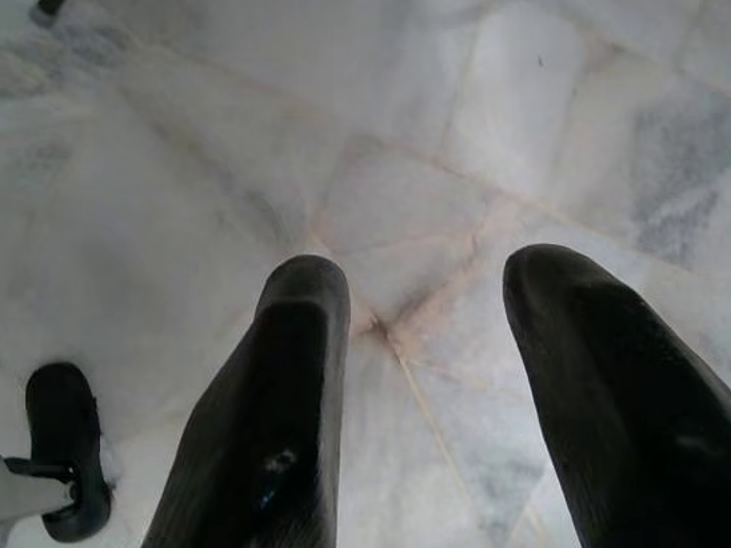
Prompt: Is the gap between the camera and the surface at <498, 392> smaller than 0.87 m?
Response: Yes.

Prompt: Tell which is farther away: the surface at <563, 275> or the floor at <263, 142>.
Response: floor at <263, 142>

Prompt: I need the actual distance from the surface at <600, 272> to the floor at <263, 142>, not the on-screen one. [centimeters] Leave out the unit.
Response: 61.1

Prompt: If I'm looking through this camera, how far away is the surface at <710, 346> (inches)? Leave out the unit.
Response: 26.7

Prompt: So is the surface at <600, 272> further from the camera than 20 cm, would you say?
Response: No.

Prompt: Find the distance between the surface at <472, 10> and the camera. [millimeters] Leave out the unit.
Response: 681

